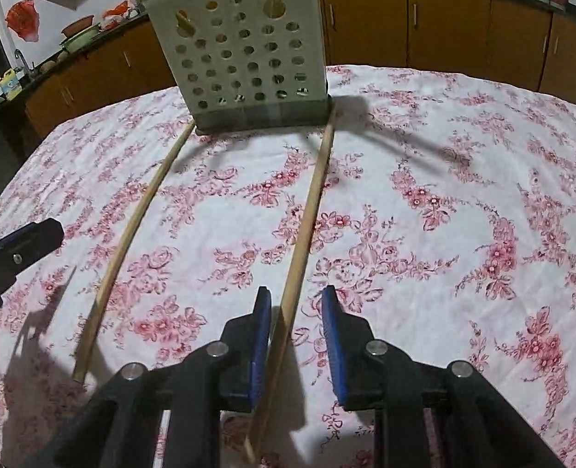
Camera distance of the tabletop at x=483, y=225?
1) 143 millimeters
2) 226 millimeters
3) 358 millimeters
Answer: 1
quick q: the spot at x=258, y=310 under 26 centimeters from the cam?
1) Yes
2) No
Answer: 1
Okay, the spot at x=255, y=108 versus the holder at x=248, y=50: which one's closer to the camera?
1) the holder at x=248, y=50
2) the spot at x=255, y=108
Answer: 1
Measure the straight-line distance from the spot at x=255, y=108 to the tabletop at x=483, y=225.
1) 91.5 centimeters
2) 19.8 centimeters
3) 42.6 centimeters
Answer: 2
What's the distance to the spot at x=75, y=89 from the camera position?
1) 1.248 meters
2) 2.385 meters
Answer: 1
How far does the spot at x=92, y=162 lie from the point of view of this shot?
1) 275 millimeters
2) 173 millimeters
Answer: 1
